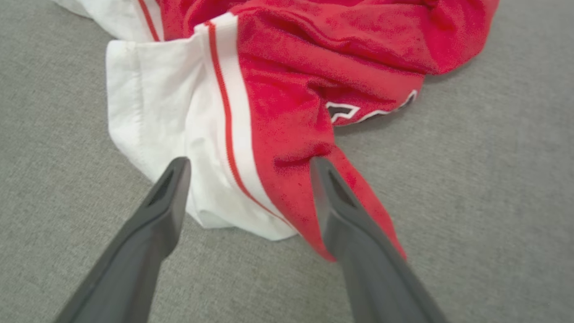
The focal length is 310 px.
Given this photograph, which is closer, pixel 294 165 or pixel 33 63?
pixel 294 165

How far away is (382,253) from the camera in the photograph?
0.08 m

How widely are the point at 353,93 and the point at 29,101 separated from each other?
0.710 ft

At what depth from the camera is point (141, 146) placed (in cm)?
15.0

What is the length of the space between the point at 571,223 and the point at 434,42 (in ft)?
0.47

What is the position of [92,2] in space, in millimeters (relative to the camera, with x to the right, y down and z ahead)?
(-132, -109, 183)

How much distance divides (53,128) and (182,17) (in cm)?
11.4

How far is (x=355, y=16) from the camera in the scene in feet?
0.60

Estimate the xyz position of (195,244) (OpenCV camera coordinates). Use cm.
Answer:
(-5.1, 4.6, 16.6)

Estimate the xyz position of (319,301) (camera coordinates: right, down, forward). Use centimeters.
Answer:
(1.6, 7.3, 16.3)

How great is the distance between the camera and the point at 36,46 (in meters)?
0.20

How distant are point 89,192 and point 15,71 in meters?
0.12

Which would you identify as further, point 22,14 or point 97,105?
point 22,14

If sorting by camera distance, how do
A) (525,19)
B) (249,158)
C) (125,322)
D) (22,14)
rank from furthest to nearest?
1. (525,19)
2. (22,14)
3. (249,158)
4. (125,322)

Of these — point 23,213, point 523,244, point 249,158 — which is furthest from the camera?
point 523,244

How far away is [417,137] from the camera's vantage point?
20.5 centimetres

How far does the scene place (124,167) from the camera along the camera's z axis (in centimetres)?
17.6

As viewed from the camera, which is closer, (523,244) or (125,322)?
(125,322)

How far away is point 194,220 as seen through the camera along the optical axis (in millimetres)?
170

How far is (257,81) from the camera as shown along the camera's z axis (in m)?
0.15

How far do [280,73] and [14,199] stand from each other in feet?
0.59

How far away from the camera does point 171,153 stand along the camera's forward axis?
154mm
